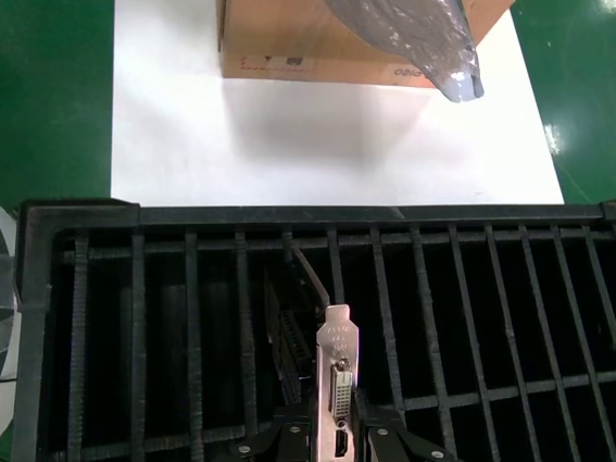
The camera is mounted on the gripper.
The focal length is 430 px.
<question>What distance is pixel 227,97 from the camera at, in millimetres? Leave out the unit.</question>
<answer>523</answer>
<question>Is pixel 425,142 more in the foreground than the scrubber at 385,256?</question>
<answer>not in the image</answer>
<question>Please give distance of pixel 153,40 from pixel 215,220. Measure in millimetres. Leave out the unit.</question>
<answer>321</answer>
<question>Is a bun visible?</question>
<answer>no</answer>
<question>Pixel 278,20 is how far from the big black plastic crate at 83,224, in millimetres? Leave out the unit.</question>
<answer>291</answer>
